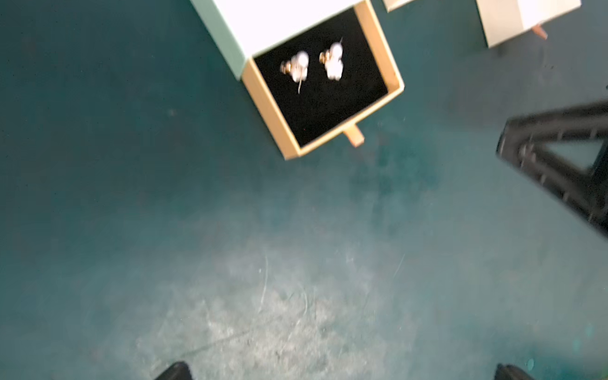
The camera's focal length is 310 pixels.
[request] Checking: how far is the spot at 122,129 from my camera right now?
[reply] 7.3in
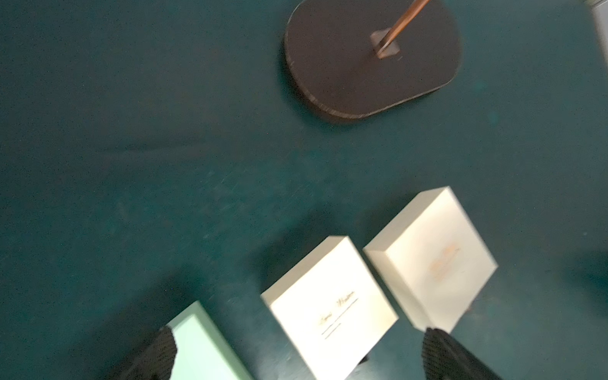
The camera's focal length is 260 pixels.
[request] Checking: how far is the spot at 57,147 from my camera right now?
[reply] 7.3in
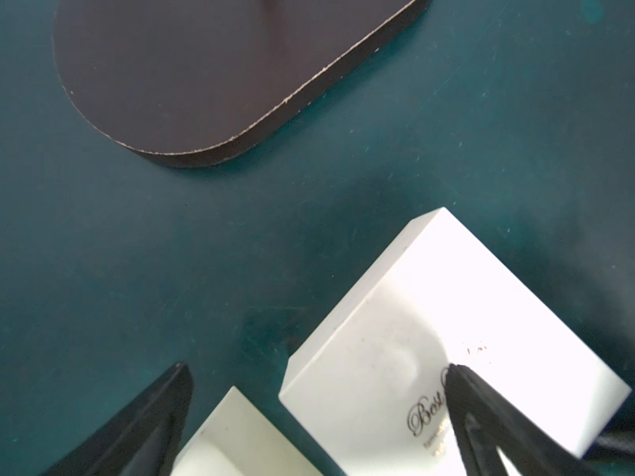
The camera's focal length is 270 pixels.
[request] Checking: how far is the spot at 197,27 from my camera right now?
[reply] 4.9in
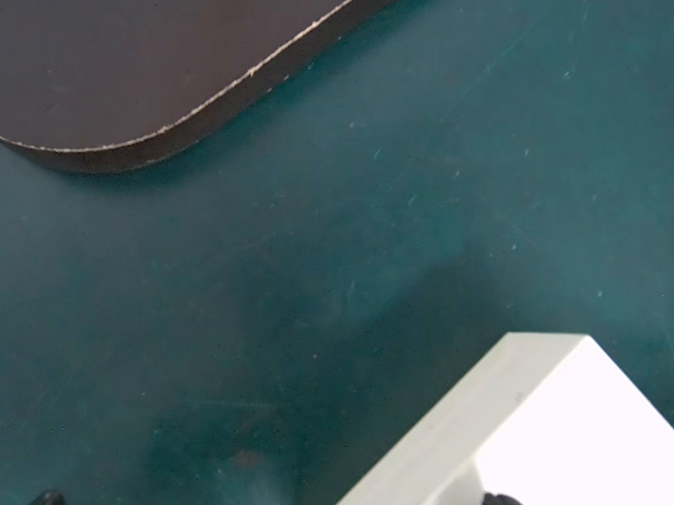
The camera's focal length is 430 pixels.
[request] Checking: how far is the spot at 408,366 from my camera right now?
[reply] 5.3in
